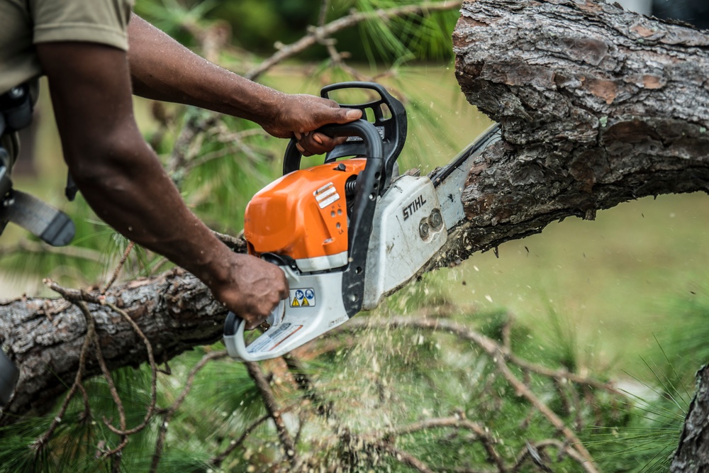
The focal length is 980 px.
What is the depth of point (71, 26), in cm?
97.2
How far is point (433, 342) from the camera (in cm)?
171.2
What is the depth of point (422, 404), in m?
1.575
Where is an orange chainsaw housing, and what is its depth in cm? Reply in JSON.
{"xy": [303, 215], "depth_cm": 118.6}
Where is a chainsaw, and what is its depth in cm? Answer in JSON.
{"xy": [347, 225], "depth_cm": 123.7}
